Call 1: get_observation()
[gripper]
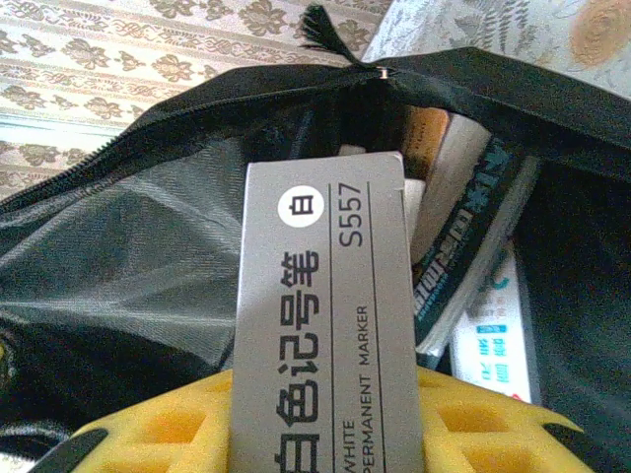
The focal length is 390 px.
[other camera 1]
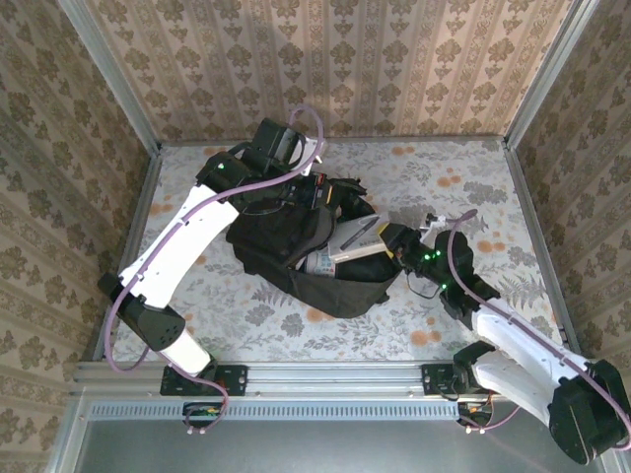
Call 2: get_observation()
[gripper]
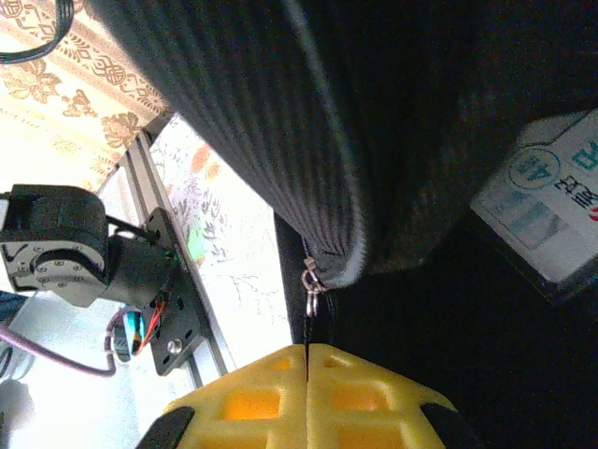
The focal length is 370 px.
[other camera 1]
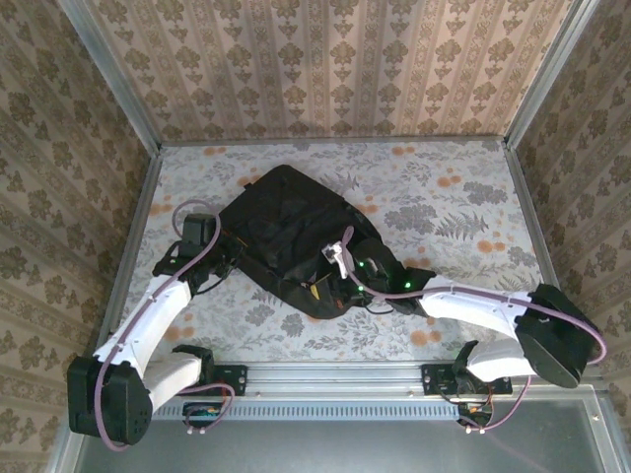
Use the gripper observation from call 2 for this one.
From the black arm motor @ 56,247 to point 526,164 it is 31.6 cm.
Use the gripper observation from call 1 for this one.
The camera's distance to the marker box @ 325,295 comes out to 6.9 cm.
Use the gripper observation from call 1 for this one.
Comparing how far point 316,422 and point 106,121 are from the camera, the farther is point 106,121.
